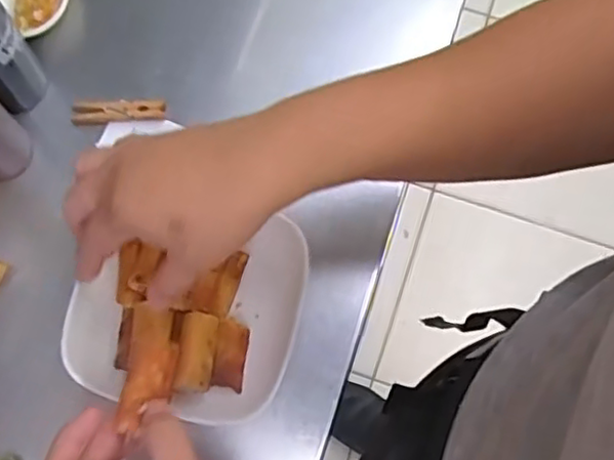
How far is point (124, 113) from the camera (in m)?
0.50
